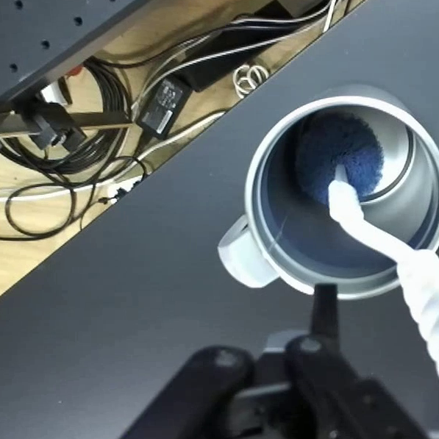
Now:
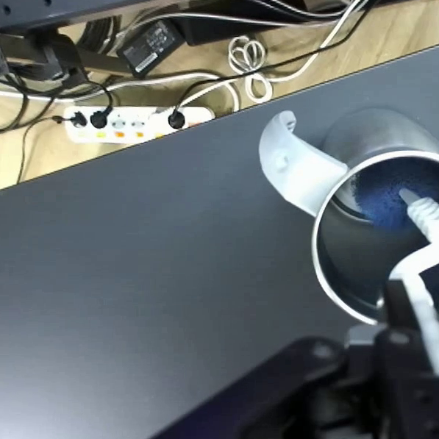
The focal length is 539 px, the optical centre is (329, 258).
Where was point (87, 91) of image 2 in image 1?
[122, 167]
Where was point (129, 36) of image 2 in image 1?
[142, 104]
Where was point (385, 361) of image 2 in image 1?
on the gripper
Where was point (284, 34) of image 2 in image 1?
[281, 48]
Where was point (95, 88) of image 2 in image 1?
[128, 162]
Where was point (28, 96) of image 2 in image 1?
[74, 189]
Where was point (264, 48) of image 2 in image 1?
[266, 69]
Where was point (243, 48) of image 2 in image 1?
[246, 76]
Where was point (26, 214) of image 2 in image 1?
[68, 279]
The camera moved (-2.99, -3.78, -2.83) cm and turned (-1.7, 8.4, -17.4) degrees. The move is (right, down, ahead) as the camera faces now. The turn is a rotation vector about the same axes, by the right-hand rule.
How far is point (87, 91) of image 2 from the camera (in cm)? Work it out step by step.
Match in image 1: (122, 167)
Lens distortion: small
With the camera's turn undone = (122, 167) rotated by (1.7, -8.4, 17.4) degrees = (68, 69)
Shift in y = 69 - 91 = -22 px
Pixels from centre = 69 - 258 = -189 px
Depth = (focal length * move down - pixels from centre * move ahead) / shift = (539 * (-3.78) - (-189) * (-2.83)) / (-22) = (-2037.42 - 534.87) / (-22) = -2572.29 / (-22) = 116.9 cm
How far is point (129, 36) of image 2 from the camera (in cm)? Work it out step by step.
Match in image 1: (142, 104)
Lens distortion: small
With the camera's turn undone = (142, 104) rotated by (1.7, -8.4, 17.4) degrees = (109, 12)
Shift in y = 12 - 36 = -24 px
Pixels from centre = 12 - 258 = -246 px
Depth = (focal length * move down - pixels from centre * move ahead) / shift = (539 * (-3.78) - (-246) * (-2.83)) / (-24) = (-2037.42 - 696.18) / (-24) = -2733.6 / (-24) = 113.9 cm
